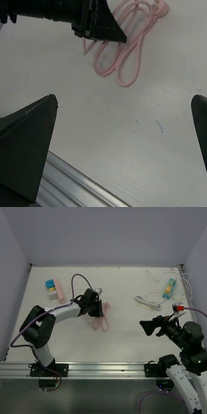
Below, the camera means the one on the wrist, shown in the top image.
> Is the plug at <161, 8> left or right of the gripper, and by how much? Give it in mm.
My estimate is 73mm right.
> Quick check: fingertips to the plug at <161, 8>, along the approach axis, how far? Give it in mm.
330mm.
